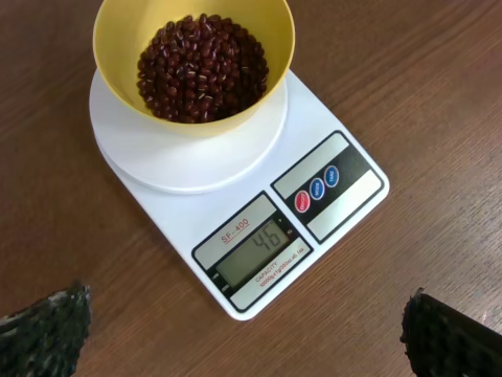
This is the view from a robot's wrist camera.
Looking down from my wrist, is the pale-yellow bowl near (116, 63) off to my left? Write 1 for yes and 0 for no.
1
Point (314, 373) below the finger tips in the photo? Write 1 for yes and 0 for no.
1
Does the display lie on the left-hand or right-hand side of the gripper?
right
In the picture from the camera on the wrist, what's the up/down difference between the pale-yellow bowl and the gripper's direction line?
up by 4.9 centimeters
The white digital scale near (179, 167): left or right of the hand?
left
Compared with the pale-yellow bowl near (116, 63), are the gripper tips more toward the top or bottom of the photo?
bottom
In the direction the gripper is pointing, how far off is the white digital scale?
around 14.6 centimeters
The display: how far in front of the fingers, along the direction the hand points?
around 12.7 centimeters
